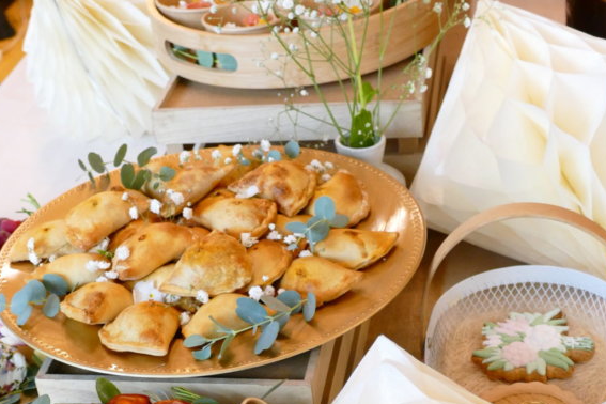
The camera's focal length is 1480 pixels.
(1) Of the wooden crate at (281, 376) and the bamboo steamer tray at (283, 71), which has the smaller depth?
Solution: the wooden crate
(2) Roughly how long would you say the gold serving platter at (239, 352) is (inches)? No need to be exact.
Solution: 12 inches
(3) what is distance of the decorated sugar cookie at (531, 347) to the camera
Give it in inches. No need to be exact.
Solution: 44 inches
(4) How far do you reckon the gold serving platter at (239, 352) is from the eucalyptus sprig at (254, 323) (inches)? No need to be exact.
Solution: 1 inch
